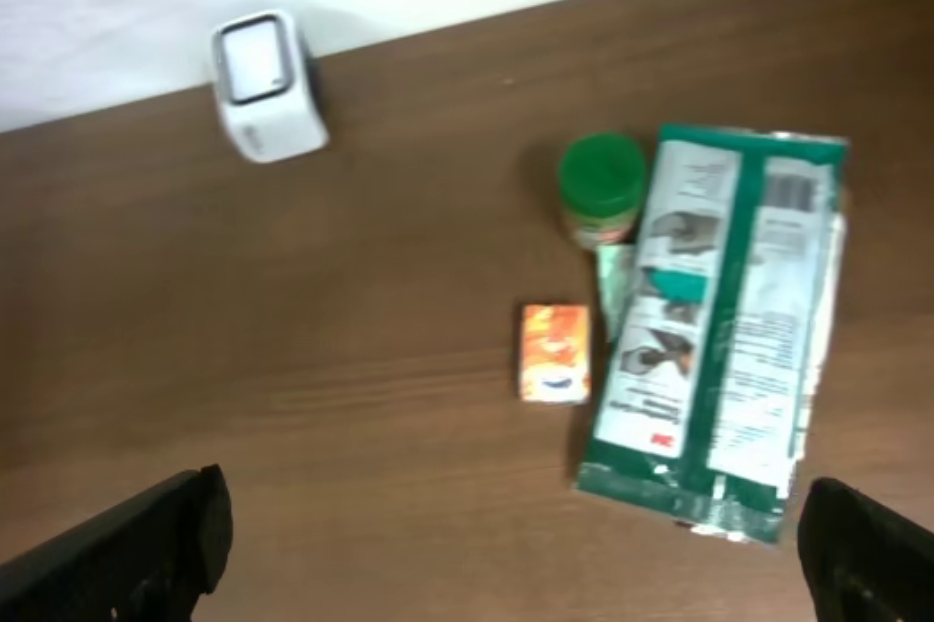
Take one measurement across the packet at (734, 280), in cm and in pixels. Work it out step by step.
Real span ≈ 29.7 cm
Edge pixels: (677, 518), (770, 134)
Span in pixels = √((770 − 677)² + (518 − 134)²) = 395 px
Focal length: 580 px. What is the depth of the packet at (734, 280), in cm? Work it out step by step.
Distance = focal length × real span / span in pixels = 580 × 29.7 / 395 = 43.6 cm
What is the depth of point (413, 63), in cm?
64.1
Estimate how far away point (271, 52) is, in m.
0.57
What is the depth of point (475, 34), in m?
0.64
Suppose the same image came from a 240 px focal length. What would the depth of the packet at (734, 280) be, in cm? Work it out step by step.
Distance = focal length × real span / span in pixels = 240 × 29.7 / 395 = 18.0 cm
